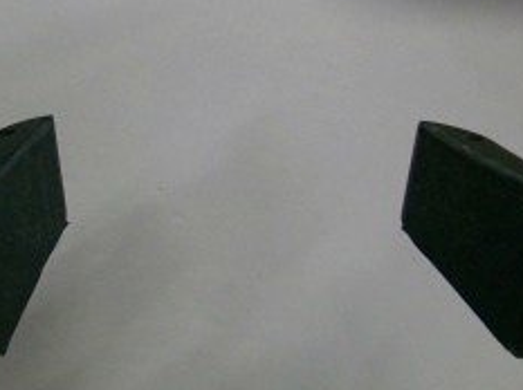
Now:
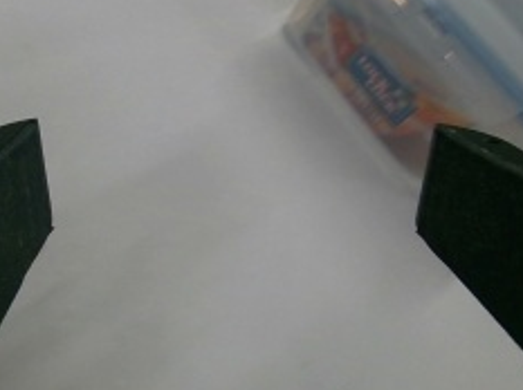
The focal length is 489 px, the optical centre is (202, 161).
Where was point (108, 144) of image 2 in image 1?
[193, 59]
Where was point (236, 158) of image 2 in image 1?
[321, 71]
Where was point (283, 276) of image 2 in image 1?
[381, 184]
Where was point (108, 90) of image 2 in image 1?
[187, 9]
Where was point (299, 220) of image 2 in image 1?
[391, 131]
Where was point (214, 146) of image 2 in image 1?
[297, 61]
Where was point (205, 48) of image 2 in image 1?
out of view
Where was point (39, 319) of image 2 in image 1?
[146, 223]
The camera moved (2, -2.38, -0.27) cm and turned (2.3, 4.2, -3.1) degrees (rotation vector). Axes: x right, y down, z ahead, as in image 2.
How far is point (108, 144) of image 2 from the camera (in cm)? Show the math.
In image 1: (193, 59)
Lens distortion: small
With the camera's turn undone = (193, 59) rotated by (-2.3, -4.2, 3.1) degrees = (162, 78)
Disparity in y = 78 − 144 = -66 px
Pixels from centre = 78 − 161 = -83 px
Depth = (focal length × move down − pixels from centre × move ahead) / disparity = (489 × (-2.38) − (-83) × (-0.27)) / (-66) = (-1163.82 − 22.41) / (-66) = -1186.23 / (-66) = 18.0 cm
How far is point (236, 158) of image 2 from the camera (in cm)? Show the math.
In image 1: (321, 71)
Lens distortion: small
With the camera's turn undone = (321, 71) rotated by (-2.3, -4.2, 3.1) degrees = (287, 98)
Disparity in y = 98 − 158 = -60 px
Pixels from centre = 98 − 161 = -63 px
Depth = (focal length × move down − pixels from centre × move ahead) / disparity = (489 × (-2.38) − (-63) × (-0.27)) / (-60) = (-1163.82 − 17.01) / (-60) = -1180.83 / (-60) = 19.7 cm
